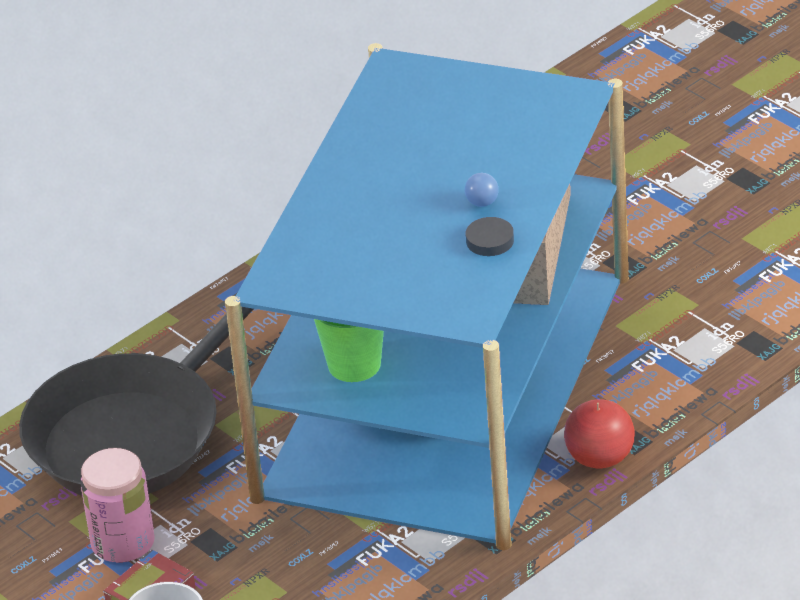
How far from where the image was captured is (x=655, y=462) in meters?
4.330

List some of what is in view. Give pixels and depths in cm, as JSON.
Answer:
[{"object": "pan", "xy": [124, 413], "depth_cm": 445.3}, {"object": "ball", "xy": [481, 189], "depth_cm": 420.0}]

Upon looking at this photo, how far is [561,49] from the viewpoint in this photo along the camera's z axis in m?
6.334

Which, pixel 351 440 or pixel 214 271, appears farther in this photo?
pixel 214 271

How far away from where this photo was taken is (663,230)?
4.662 meters

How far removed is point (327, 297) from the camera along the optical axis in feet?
13.519

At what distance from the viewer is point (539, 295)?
431.1 centimetres

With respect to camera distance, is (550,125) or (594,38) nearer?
(550,125)

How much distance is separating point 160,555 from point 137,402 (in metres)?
0.302

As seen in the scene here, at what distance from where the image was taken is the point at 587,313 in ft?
14.885

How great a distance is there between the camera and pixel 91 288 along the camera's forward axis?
19.416ft

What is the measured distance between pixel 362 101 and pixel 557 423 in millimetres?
457

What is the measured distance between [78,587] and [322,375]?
1.238 feet

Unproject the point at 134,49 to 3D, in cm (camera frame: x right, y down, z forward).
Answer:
(-47.0, -44.4, 641.7)

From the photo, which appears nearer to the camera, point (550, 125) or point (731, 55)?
point (550, 125)

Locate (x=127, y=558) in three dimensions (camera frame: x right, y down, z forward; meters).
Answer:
(-0.320, 0.303, 4.248)

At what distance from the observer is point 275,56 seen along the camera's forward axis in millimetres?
6374

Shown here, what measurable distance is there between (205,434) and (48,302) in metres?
1.567
